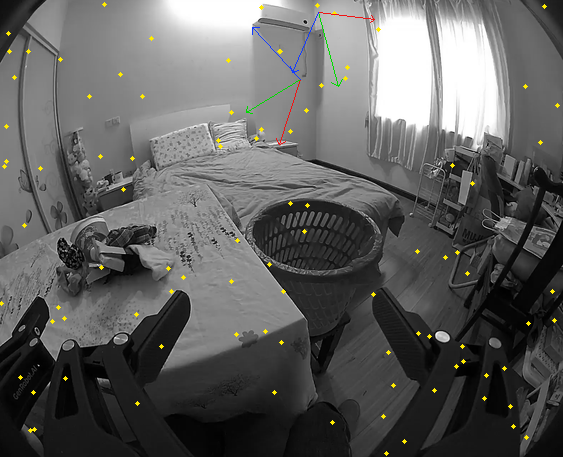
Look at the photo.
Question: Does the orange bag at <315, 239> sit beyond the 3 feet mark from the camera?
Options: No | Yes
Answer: No

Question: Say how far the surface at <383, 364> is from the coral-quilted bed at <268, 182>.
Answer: 4 feet.

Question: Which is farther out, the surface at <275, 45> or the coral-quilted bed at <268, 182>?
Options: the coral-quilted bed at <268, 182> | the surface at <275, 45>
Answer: the surface at <275, 45>

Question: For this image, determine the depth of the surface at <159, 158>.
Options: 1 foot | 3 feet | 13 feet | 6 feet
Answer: 6 feet

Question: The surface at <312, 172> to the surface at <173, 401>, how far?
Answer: 5 feet.

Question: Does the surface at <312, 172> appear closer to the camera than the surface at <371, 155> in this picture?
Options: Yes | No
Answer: Yes

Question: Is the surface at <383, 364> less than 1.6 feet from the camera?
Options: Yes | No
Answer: No

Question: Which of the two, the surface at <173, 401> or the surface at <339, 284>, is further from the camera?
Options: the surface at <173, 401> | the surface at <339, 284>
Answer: the surface at <339, 284>

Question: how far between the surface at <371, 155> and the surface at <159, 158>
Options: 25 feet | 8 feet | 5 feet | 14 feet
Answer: 8 feet

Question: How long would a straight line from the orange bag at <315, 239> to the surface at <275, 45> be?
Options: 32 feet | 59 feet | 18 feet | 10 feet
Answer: 10 feet

